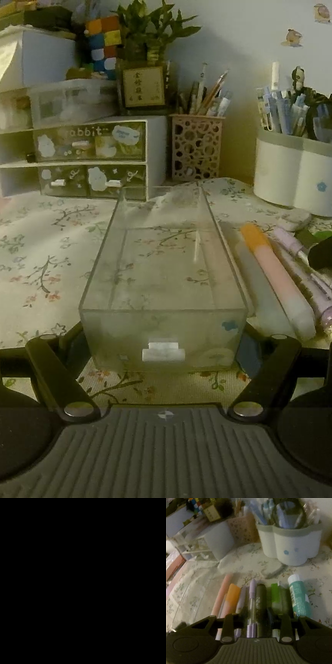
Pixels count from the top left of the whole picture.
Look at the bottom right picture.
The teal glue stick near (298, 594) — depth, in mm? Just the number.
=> 141
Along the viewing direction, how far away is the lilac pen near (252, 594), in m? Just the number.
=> 0.173
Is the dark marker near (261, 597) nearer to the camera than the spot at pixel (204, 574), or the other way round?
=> dark marker near (261, 597)
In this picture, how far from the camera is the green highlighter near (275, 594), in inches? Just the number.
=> 6.6
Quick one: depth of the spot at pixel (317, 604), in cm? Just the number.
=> 14.3
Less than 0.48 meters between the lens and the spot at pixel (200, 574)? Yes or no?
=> yes
